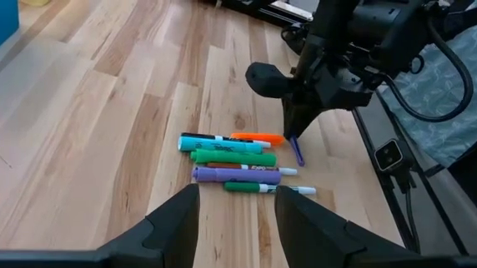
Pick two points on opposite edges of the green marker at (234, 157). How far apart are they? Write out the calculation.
Physical size ≈ 12.3 cm
Opposite edges: (190, 155), (276, 159)
Apparent size = sqrt((276 - 190)^2 + (159 - 155)^2) = 86 px
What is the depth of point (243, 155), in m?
0.370
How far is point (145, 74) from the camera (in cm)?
43.2
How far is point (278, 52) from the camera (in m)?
0.625
